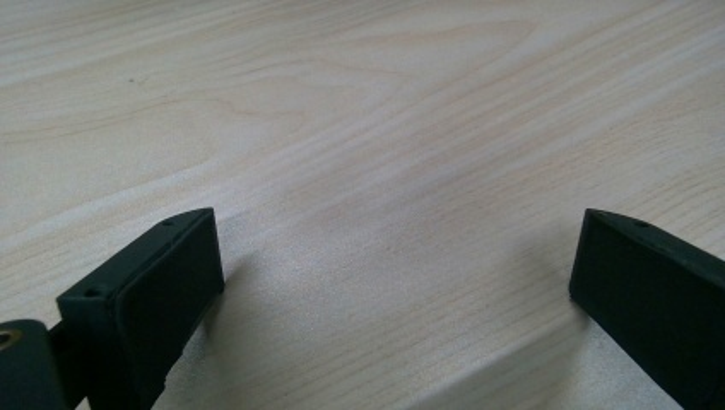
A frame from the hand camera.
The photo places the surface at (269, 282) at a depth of 99 millimeters.
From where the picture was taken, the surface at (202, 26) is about 142 millimeters away.
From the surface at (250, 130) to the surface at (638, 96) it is 132 millimeters.
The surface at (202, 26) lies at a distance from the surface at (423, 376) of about 144 millimeters.
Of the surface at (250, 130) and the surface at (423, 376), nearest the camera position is the surface at (423, 376).
